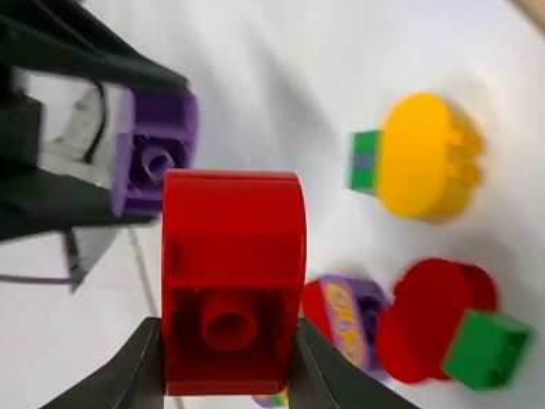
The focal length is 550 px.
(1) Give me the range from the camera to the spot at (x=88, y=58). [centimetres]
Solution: ~23.1 cm
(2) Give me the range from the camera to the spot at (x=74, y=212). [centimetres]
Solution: ~26.1 cm
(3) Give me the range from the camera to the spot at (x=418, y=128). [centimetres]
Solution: ~28.2 cm
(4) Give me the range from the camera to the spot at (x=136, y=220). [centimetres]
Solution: ~27.2 cm
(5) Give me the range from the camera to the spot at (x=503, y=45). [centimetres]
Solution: ~29.2 cm
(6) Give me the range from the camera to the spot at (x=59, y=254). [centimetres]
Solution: ~63.1 cm
